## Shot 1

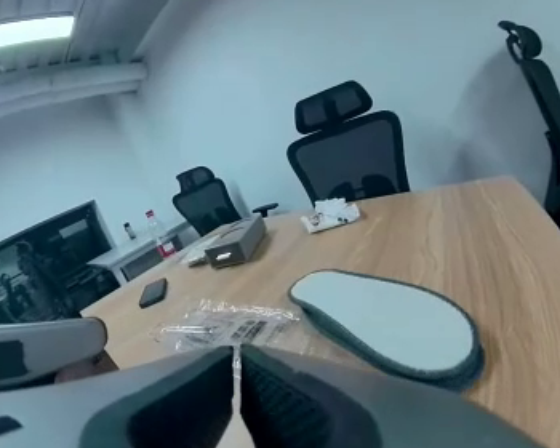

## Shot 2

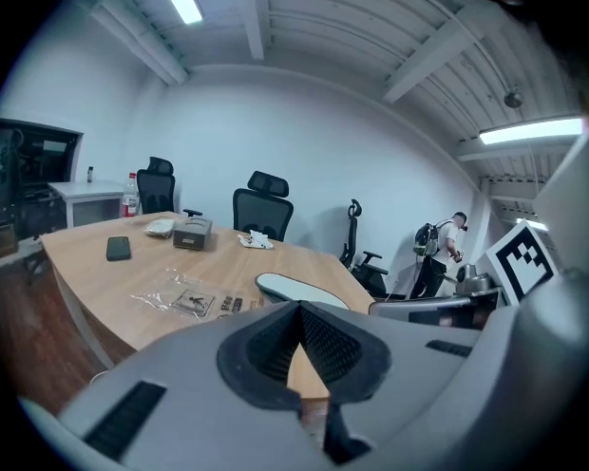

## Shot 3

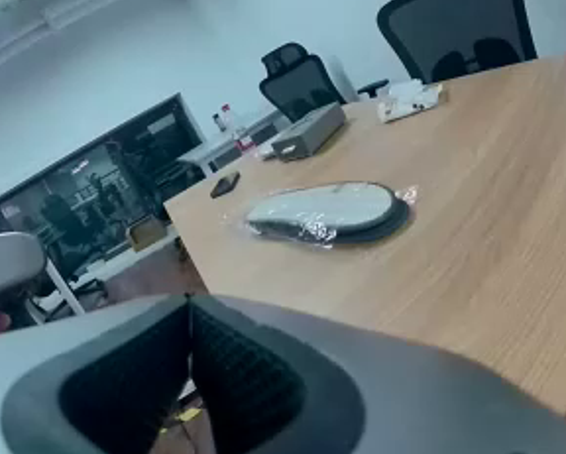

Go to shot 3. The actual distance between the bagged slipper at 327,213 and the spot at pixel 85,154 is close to 297.1 cm.
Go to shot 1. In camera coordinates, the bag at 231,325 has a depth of 38.9 cm.
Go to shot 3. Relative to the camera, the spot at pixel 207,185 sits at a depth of 105.3 cm.
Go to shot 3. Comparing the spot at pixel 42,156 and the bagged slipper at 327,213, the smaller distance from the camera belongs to the bagged slipper at 327,213.
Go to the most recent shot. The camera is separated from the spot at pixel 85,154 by 249.0 cm.
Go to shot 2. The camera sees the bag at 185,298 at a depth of 25.8 cm.
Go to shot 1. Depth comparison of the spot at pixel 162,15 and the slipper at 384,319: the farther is the spot at pixel 162,15.
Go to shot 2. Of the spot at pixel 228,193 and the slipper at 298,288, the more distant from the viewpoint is the spot at pixel 228,193.
